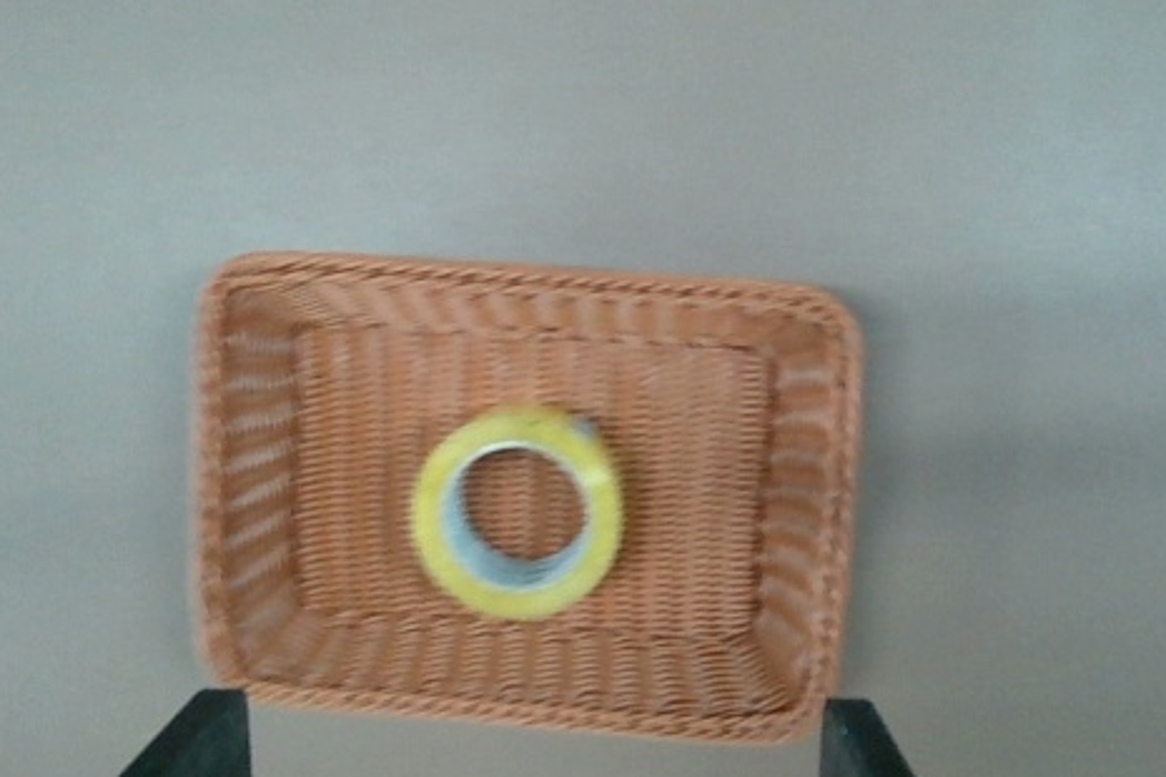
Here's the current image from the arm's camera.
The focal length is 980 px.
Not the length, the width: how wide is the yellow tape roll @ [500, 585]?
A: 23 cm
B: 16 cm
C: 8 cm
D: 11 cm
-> D
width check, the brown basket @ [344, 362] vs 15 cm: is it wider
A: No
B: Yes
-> B
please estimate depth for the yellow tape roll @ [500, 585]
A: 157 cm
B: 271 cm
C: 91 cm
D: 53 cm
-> D
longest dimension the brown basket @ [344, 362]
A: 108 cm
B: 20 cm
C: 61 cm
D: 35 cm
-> D
